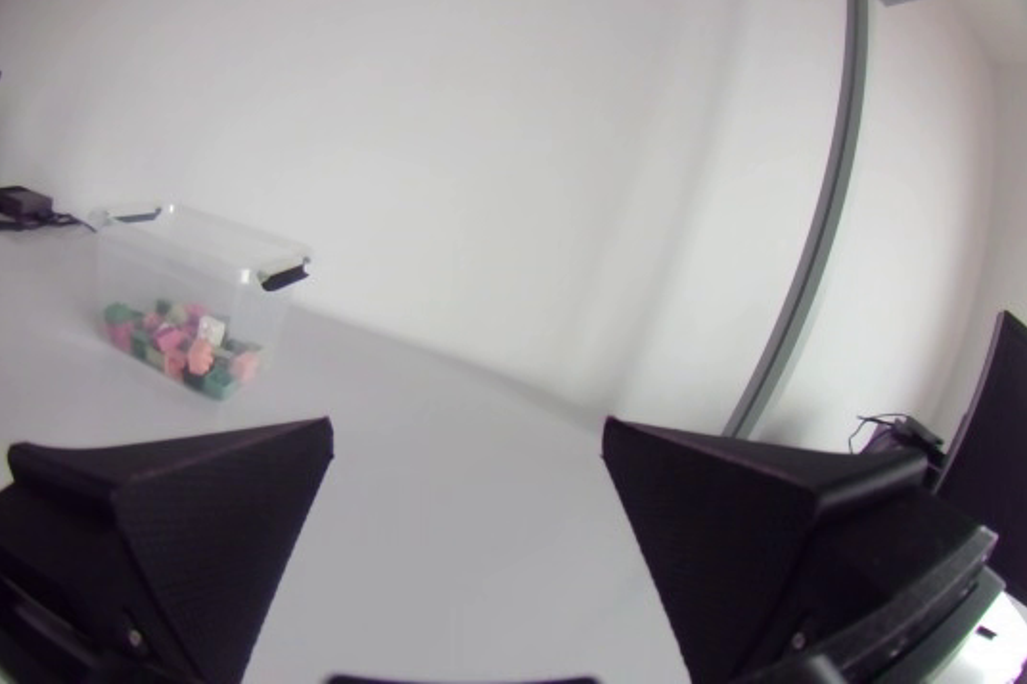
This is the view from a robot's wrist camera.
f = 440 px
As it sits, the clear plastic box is 179mm tall.
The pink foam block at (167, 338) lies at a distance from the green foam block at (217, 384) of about 84mm.
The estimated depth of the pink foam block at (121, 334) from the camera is 432mm.
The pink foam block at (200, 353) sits 425mm from the camera.
